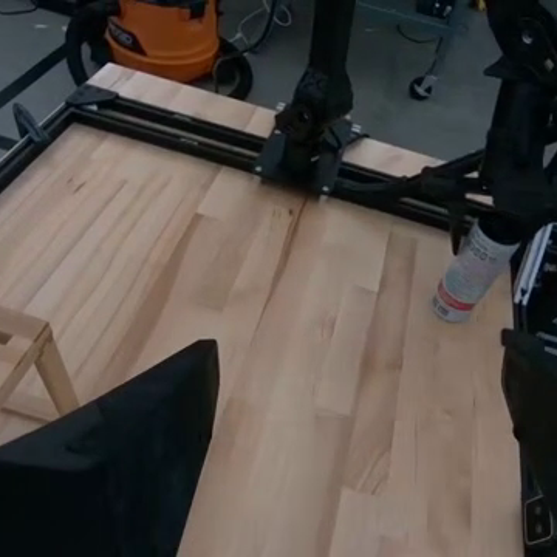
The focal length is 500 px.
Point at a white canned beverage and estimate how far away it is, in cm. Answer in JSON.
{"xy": [478, 265], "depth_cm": 60.7}
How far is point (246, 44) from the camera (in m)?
2.761
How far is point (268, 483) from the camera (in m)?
0.504
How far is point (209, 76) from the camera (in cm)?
253.0
